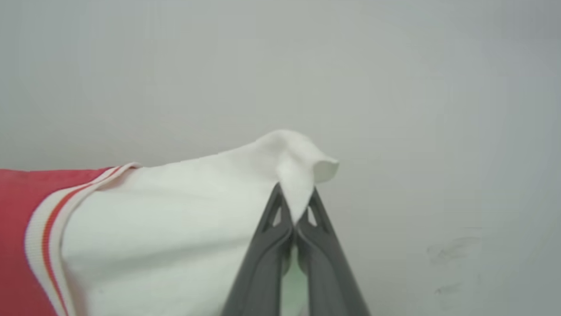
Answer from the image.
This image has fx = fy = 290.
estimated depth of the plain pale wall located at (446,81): 372 mm.
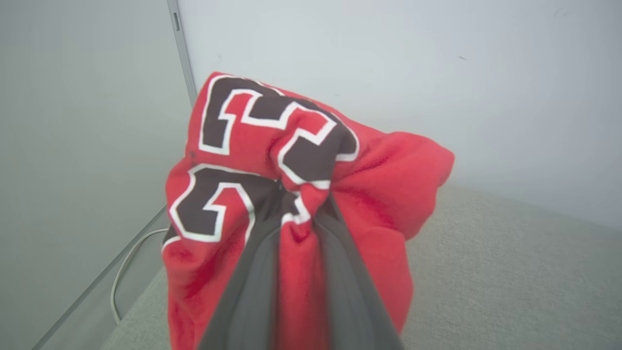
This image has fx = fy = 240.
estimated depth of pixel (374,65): 477 mm.
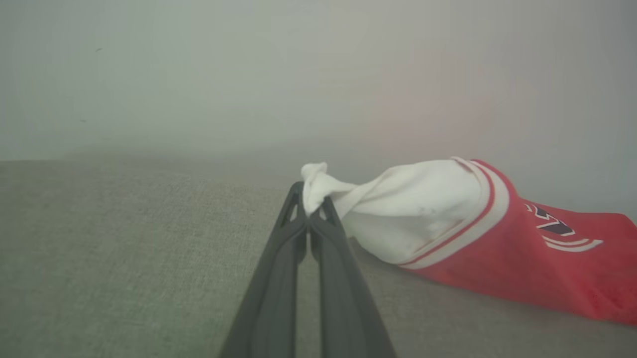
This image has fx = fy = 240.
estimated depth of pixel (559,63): 260 mm.
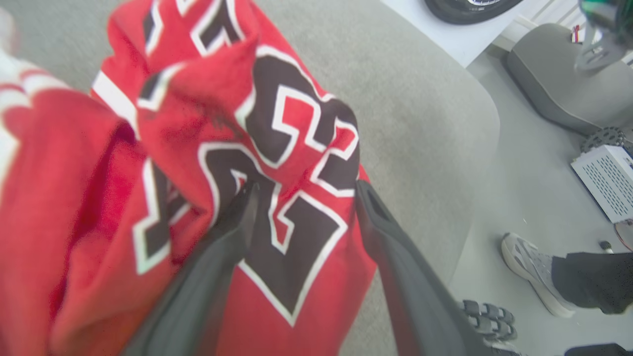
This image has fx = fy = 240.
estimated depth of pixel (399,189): 202 mm.
